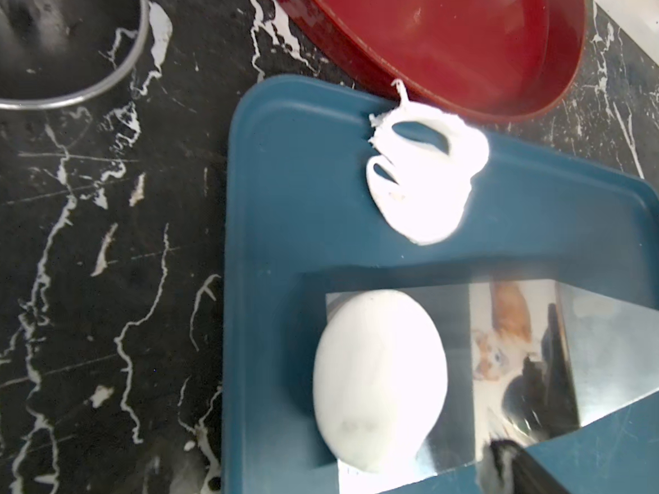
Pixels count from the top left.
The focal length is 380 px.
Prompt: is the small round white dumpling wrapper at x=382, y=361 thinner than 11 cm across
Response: yes

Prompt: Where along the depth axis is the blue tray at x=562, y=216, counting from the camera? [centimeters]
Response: 26.7

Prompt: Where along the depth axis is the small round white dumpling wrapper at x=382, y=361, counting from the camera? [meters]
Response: 0.130

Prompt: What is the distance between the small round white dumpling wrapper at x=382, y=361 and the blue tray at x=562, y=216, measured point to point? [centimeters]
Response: 20.8

